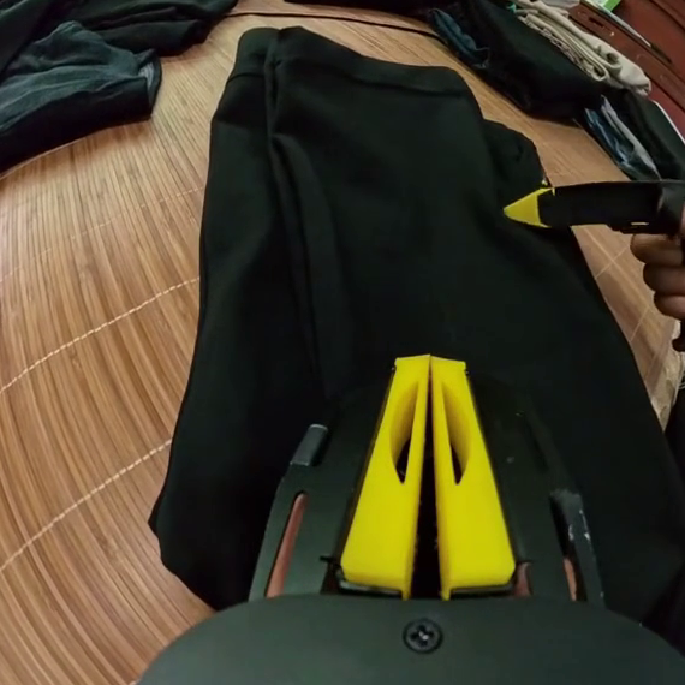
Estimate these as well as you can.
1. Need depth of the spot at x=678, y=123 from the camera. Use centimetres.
66.4 centimetres
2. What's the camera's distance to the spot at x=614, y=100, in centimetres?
57.2 centimetres
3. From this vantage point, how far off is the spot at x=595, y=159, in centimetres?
55.1 centimetres
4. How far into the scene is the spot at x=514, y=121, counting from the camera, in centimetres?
47.6 centimetres
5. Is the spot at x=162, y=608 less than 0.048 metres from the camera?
no
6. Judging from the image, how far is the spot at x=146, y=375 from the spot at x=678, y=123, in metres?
1.595 metres
